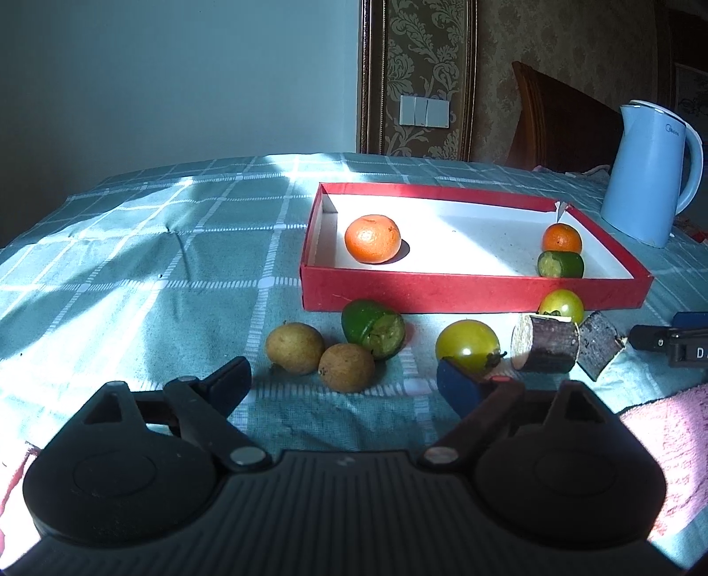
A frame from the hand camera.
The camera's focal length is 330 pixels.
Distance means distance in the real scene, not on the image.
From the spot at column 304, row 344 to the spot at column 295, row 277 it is 0.099 meters.
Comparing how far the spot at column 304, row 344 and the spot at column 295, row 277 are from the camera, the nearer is the spot at column 304, row 344.
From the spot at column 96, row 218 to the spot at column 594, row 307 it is 0.596 meters.
